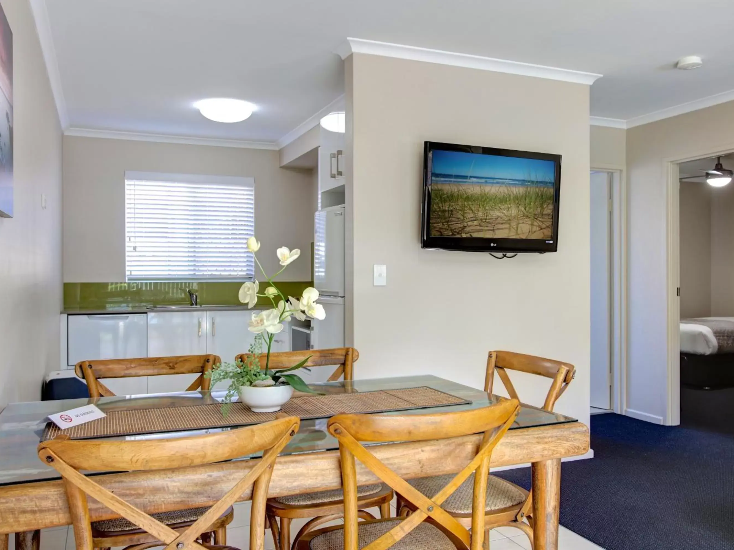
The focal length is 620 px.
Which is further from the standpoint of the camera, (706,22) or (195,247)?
(195,247)

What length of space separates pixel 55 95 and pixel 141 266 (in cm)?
192

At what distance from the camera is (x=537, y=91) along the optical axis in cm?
388

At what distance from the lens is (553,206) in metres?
3.82

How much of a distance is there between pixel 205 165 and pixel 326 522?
14.2 ft

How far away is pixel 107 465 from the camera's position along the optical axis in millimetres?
1189

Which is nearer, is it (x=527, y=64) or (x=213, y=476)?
(x=213, y=476)

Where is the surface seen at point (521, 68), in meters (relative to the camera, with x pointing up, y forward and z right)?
(1.26, 3.79, 0.94)

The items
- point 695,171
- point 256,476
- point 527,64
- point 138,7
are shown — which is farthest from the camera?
point 695,171

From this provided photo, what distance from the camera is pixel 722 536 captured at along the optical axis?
280 cm

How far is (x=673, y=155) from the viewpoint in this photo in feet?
15.6

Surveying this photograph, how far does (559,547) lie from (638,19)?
2526mm

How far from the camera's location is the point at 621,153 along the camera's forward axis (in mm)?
5125

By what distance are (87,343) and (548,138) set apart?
3.88 meters

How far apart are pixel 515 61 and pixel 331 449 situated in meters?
2.92

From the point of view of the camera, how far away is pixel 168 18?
3076 mm

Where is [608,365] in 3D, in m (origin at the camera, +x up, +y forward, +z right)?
(-0.76, 5.23, 2.03)

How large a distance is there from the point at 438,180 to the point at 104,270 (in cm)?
355

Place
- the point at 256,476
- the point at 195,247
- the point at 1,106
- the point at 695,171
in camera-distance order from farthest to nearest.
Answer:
the point at 695,171 > the point at 195,247 > the point at 1,106 > the point at 256,476

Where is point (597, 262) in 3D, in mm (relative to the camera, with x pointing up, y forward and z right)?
(104, 5273, 1952)

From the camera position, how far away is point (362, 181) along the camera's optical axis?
342 centimetres

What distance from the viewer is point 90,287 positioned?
560 cm

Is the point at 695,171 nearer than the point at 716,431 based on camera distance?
No
